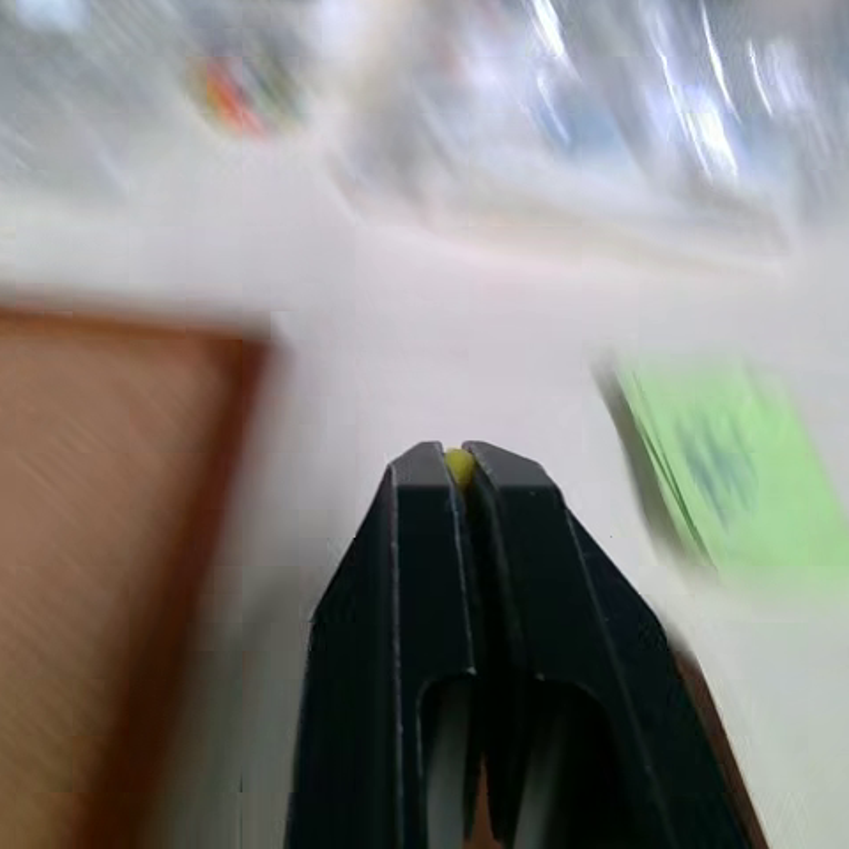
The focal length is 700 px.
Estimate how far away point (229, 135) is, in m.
0.393
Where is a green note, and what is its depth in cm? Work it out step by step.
Position in the image: (747, 490)
Opposite edges: (689, 369), (790, 583)
Apparent span = sqrt((790 - 689)**2 + (583 - 369)**2) = 237 px
Actual span ~ 8.6 cm
Depth = focal length * actual span / apparent span = 700 * 8.6 / 237 = 25.4 cm
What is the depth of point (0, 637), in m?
0.181
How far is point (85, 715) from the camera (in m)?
0.170
